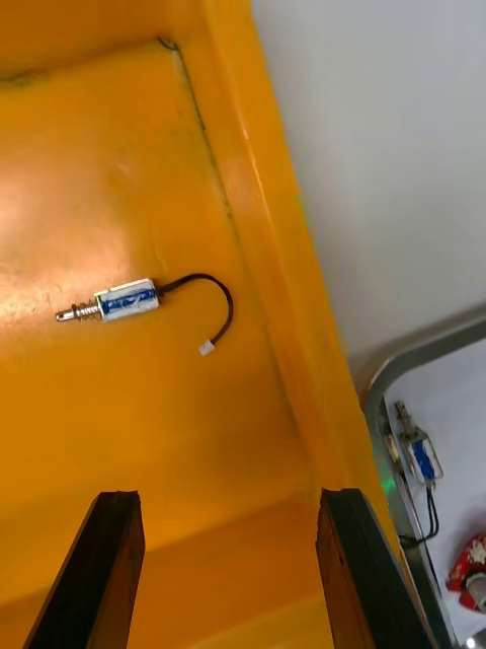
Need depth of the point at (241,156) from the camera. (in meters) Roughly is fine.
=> Looks like 0.16m.
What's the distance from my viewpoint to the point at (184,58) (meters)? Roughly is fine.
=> 0.20m.
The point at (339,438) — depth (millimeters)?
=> I'd estimate 172mm.
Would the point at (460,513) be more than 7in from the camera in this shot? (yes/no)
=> Yes.
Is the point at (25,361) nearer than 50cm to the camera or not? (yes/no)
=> Yes.
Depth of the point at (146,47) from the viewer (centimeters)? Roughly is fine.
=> Approximately 20cm.
